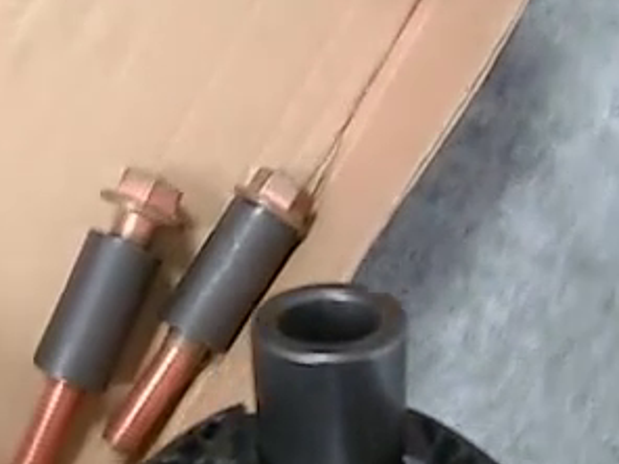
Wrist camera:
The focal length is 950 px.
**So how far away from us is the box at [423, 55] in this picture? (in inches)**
8.9 in

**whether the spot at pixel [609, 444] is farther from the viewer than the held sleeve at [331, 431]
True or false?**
true

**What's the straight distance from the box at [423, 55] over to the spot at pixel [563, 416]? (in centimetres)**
10.4 cm

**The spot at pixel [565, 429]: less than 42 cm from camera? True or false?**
true

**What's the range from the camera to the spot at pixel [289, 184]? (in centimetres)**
22.1 cm

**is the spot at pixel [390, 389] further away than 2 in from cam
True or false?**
true

